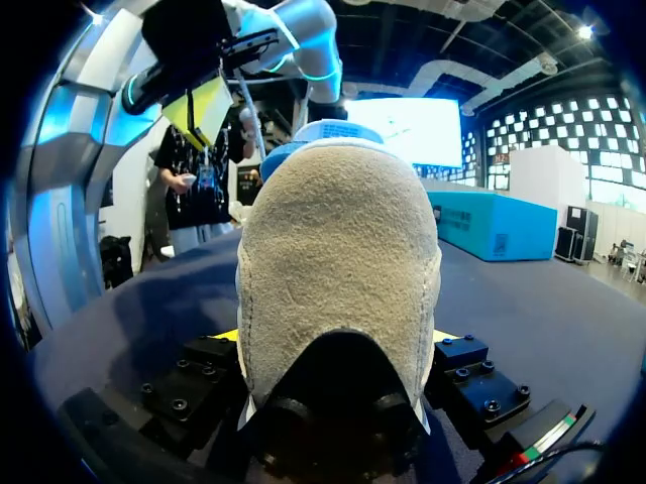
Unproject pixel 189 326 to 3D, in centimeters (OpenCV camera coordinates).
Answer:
(-13.6, 7.2, 15.1)

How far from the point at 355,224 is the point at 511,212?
459 millimetres

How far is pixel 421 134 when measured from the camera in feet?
4.884

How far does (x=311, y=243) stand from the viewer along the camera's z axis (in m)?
0.062

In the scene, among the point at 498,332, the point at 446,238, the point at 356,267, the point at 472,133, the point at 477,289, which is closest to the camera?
the point at 356,267

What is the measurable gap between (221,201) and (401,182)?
3.863 feet

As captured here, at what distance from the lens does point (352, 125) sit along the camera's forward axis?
0.513ft

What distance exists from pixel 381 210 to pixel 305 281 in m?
0.031

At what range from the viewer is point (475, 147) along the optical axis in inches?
186.92

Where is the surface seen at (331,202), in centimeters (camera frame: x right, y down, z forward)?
(-0.2, -1.4, 6.3)

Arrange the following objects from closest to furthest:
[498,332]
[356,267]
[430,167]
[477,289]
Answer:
[356,267] → [498,332] → [477,289] → [430,167]

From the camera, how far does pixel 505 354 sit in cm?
11.8

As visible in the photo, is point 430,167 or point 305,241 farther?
point 430,167

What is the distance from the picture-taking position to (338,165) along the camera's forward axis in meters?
0.063

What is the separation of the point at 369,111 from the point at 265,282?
2040mm

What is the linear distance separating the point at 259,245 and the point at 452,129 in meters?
1.843

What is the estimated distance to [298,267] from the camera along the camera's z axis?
6.1cm

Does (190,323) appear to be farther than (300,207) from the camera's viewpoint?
Yes

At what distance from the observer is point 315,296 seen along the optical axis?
0.196ft

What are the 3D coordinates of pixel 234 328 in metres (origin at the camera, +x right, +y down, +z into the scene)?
(-0.090, 0.071, 0.162)

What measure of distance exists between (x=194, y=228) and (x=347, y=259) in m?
1.141

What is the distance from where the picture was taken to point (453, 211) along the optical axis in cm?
49.6

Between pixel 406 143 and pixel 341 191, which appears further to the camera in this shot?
pixel 406 143
